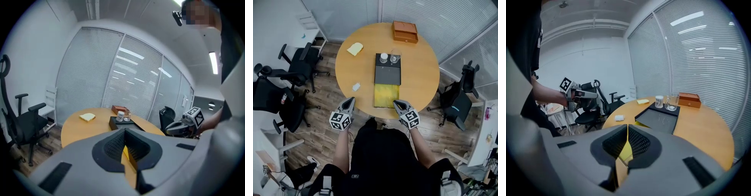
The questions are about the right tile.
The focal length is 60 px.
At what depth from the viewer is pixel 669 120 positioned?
0.257 meters

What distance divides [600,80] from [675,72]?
5.686 feet

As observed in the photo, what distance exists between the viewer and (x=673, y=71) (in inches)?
28.39

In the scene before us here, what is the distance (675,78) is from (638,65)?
0.977 metres

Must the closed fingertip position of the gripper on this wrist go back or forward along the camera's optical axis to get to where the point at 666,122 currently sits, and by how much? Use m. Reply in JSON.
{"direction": "forward", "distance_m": 0.139}

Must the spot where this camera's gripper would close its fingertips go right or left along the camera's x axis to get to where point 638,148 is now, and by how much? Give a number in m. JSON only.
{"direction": "right", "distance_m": 0.020}

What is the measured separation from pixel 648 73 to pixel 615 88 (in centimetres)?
107.4

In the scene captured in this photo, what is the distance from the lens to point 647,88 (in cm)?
133.9

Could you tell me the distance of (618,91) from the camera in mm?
1845

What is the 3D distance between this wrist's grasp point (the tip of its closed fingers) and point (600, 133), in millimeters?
54

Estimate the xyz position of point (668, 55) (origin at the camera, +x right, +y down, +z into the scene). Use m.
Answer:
(0.613, -0.629, 0.687)

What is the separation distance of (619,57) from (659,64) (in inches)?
51.79

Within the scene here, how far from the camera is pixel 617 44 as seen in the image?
1.534 metres

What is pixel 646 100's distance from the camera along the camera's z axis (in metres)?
0.685

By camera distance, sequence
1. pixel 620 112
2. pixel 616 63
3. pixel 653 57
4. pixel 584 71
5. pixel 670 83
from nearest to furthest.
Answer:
pixel 620 112, pixel 670 83, pixel 653 57, pixel 584 71, pixel 616 63

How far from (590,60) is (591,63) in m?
0.097

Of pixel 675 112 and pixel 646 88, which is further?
pixel 646 88

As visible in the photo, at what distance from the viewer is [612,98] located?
1.701 metres

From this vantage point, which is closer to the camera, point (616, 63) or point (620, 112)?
point (620, 112)

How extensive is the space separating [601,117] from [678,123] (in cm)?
190.2

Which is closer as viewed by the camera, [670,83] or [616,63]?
[670,83]

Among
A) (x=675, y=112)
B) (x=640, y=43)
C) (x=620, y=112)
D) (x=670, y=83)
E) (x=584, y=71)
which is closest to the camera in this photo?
(x=675, y=112)

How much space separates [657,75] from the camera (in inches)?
39.92

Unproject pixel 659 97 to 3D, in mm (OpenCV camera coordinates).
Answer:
(198, 8, 353)

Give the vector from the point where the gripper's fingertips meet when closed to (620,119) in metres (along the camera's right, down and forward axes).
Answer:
(-0.054, 0.113, 0.298)

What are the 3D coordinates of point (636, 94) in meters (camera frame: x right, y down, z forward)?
(0.246, -0.046, 1.826)

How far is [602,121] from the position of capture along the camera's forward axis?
1.412 meters
